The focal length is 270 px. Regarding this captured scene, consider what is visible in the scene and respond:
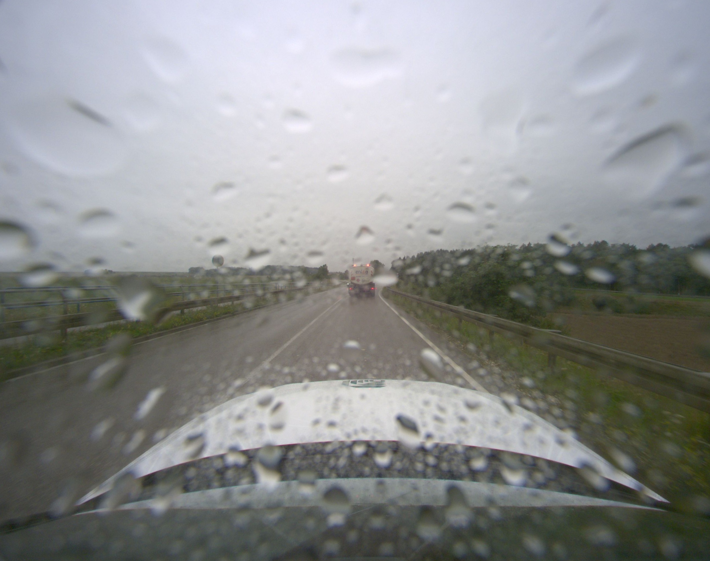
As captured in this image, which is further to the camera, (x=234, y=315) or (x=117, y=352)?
(x=234, y=315)

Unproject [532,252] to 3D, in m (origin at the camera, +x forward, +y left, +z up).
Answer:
(13.58, -8.82, 1.35)

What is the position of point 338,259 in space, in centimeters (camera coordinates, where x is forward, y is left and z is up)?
(2420, 192, 172)

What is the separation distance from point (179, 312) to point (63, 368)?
487 cm

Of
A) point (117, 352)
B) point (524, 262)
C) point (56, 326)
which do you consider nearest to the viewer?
point (56, 326)

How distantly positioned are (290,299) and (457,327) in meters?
16.4

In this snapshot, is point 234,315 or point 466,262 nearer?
point 234,315

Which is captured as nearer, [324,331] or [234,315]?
[324,331]

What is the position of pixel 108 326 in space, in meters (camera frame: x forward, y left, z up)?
(7.33, 6.94, -1.29)

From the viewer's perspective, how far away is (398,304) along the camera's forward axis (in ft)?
54.8

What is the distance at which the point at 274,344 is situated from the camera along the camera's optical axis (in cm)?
631

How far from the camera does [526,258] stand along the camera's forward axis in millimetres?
14045

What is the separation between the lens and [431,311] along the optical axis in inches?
436

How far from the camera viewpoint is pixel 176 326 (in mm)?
8601

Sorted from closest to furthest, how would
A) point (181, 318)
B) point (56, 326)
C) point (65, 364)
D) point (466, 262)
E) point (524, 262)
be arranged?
point (65, 364) < point (56, 326) < point (181, 318) < point (524, 262) < point (466, 262)

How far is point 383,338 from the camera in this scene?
703 cm

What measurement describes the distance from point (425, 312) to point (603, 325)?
67.3 m

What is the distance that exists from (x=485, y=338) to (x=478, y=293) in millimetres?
9618

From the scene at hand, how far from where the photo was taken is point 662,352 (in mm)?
36699

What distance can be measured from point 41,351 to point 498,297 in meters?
16.6

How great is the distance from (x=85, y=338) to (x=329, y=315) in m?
7.47

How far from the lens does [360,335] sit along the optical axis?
24.1 ft

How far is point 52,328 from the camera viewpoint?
18.1 ft
